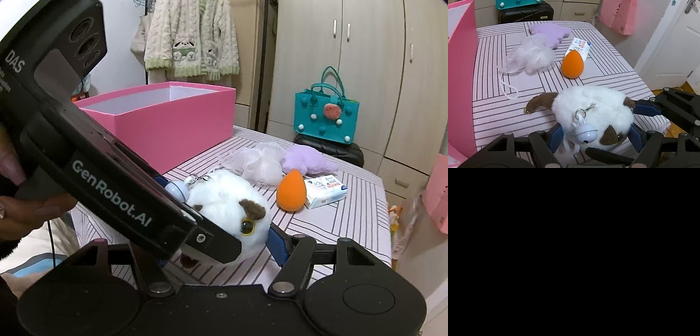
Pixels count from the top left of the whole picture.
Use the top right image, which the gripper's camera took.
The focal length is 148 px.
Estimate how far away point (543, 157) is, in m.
0.068
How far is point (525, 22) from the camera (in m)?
0.356
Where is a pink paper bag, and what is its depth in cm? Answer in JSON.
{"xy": [619, 14], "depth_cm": 89.7}
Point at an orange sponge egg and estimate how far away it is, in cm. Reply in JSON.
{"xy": [573, 64], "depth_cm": 24.4}
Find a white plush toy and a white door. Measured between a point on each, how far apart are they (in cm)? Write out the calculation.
White plush toy: pixel (593, 110), depth ≈ 13.3 cm
White door: pixel (689, 27), depth ≈ 83.3 cm
Difference across the image ≈ 83.9 cm
Depth difference = 83.3 - 13.3 = 70.0 cm
Straight-line distance = √(difference across the image² + depth difference²) = √(83.9² + 70.0²) = 109.3 cm
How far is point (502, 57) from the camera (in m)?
0.247
